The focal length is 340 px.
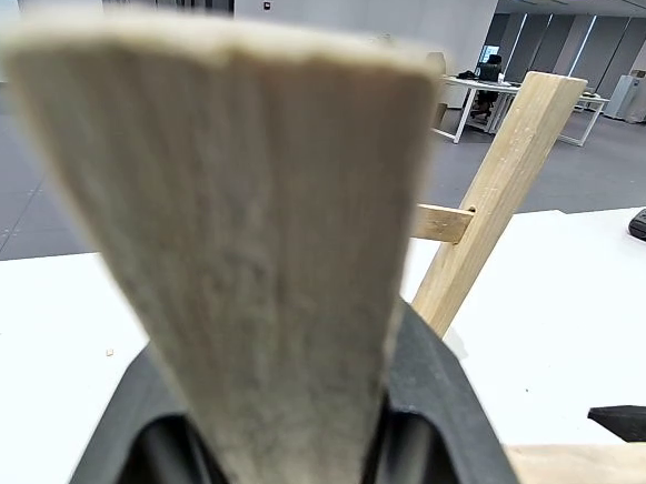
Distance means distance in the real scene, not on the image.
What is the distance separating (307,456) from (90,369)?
289mm

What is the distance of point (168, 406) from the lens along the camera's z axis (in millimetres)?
59

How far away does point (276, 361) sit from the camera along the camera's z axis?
5.4 cm

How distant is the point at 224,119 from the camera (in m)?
0.040

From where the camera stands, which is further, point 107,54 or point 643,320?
point 643,320

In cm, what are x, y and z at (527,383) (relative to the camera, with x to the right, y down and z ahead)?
(19.4, 13.5, 32.4)

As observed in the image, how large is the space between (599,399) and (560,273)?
0.732ft

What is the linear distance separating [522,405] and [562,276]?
0.269 m

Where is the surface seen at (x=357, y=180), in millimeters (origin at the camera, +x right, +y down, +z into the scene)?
(4, -8, 44)

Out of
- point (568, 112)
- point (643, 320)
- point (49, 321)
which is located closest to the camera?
point (568, 112)

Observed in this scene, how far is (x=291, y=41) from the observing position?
38mm

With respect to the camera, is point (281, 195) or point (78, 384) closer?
point (281, 195)

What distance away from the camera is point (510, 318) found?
1.319 ft

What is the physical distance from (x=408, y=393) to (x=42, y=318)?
1.232 feet

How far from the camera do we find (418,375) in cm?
6.4

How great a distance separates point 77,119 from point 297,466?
6.7 centimetres

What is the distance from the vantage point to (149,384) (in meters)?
0.062

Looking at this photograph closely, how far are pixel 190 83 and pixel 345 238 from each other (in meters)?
0.026

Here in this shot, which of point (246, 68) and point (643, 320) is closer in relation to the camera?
point (246, 68)

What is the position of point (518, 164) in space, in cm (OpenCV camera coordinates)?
(11.3, -4.5, 20.1)

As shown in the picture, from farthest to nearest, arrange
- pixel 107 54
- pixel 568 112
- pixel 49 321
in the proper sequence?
pixel 49 321 > pixel 568 112 > pixel 107 54

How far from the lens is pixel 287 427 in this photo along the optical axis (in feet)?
0.196

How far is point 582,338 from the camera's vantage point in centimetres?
38.8
